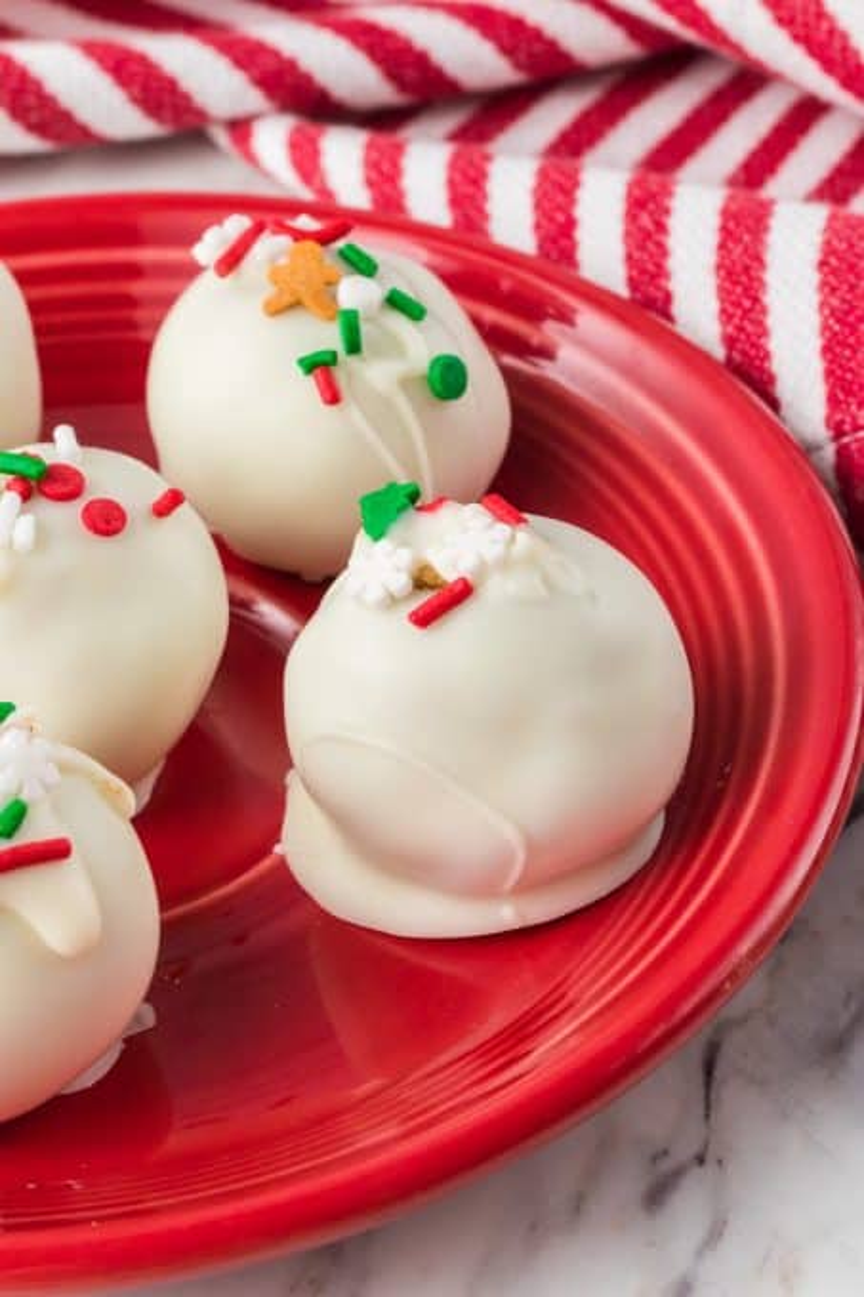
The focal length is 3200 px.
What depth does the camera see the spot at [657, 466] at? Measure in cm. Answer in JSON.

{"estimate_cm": 32.8}

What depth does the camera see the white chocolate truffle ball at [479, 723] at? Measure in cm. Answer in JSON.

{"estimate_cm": 28.0}

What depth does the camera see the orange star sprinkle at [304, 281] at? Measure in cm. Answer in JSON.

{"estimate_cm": 31.9}

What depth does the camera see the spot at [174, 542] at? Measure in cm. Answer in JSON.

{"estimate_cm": 29.9}

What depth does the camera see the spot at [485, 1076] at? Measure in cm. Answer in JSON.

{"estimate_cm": 27.1}

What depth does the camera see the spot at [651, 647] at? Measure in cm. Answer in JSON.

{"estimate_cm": 28.5}

